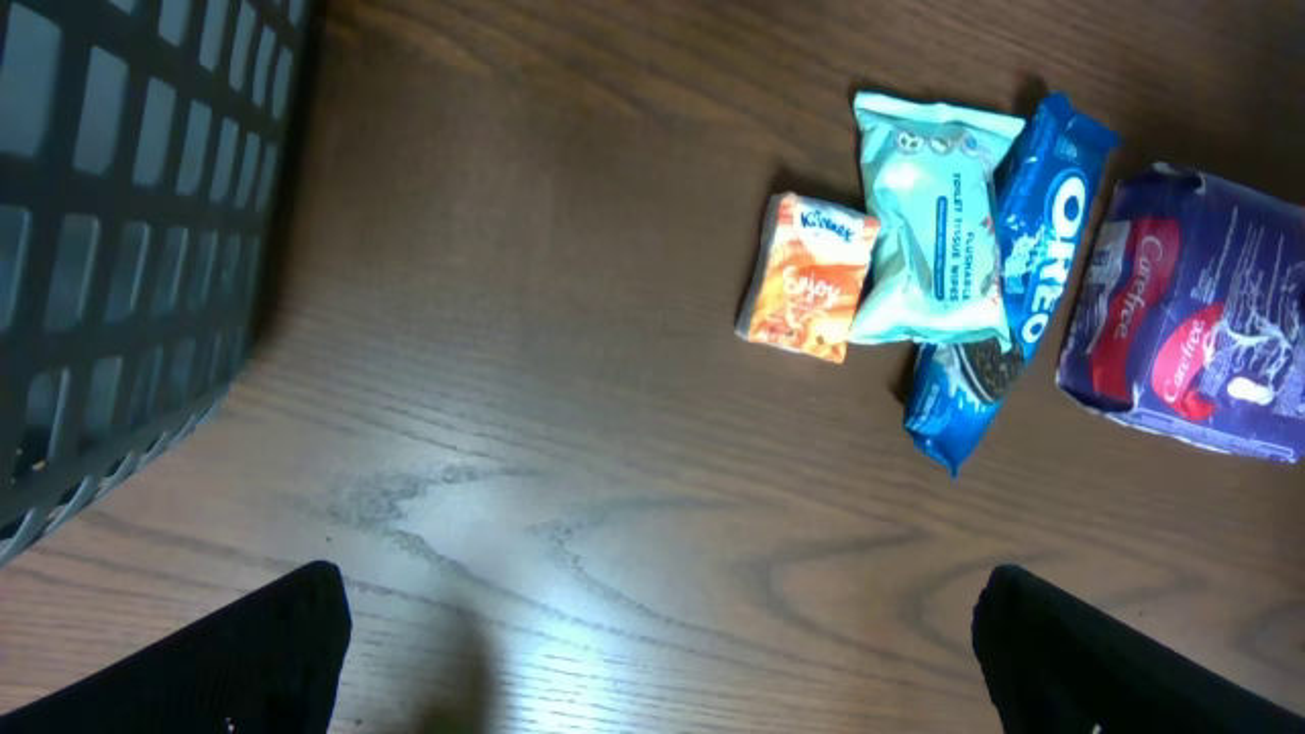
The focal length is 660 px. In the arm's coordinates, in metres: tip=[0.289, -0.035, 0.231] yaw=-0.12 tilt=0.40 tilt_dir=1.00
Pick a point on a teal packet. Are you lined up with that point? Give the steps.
Teal packet: at (934, 145)
Going straight down, the gripper lands at: (569, 388)
Offset right in the picture ~ 0.169 m
Offset up in the picture ~ 0.118 m
Picture right, in the arm's axes = (cos(yaw), sin(yaw)) = (cos(-0.12), sin(-0.12)) = (0.993, -0.120)
Picture up, in the arm's axes = (-sin(yaw), cos(yaw)) = (0.120, 0.993)
Move = offset right * picture right + offset up * picture up = 0.169 * (0.993, -0.120) + 0.118 * (0.120, 0.993) = (0.182, 0.097) m
Target = tip + move = (0.289, -0.035) + (0.182, 0.097) = (0.471, 0.062) m
Distance to move = sqrt(0.182**2 + 0.097**2) = 0.206 m
Lined up (within 0.02 m)? 0.206 >= 0.02, so no
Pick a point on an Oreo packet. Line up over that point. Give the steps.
Oreo packet: at (967, 374)
Going straight down, the gripper lands at: (569, 388)
Offset right in the picture ~ 0.197 m
Offset up in the picture ~ 0.009 m
Picture right, in the arm's axes = (cos(yaw), sin(yaw)) = (cos(-0.12), sin(-0.12)) = (0.993, -0.120)
Picture up, in the arm's axes = (-sin(yaw), cos(yaw)) = (0.120, 0.993)
Move = offset right * picture right + offset up * picture up = 0.197 * (0.993, -0.120) + 0.009 * (0.120, 0.993) = (0.197, -0.015) m
Target = tip + move = (0.289, -0.035) + (0.197, -0.015) = (0.486, -0.050) m
Distance to move = sqrt(0.197**2 + (-0.015)**2) = 0.198 m
Already lined up (within 0.02 m)? 0.198 >= 0.02, so no
